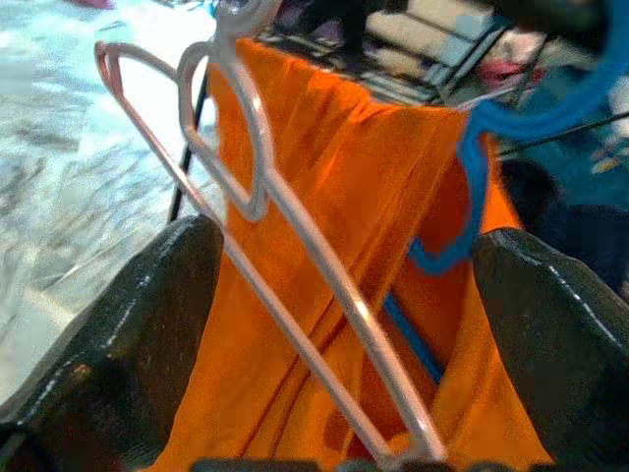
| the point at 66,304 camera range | 86.2 centimeters. |
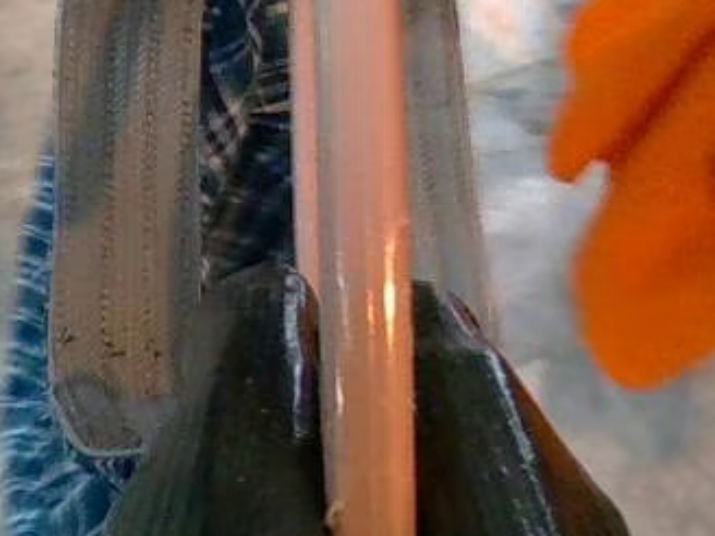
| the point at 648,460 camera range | 81.8 centimeters. |
